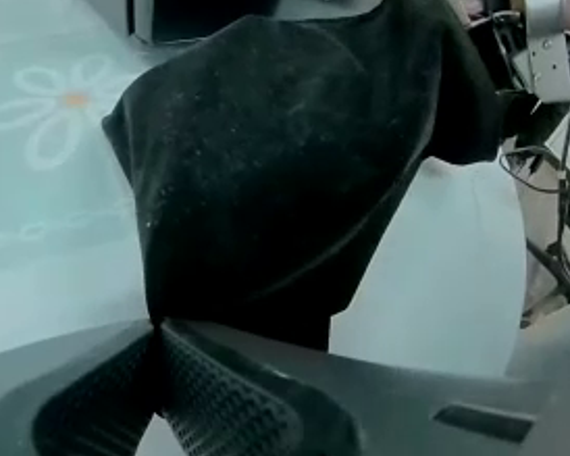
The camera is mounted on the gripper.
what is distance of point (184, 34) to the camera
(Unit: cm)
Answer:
22.9
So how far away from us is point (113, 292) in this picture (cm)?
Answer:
14.9
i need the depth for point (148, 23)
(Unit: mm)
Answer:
202
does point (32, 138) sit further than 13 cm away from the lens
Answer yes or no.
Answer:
yes
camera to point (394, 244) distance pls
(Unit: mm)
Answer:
243
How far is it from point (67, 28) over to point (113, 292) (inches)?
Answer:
12.5
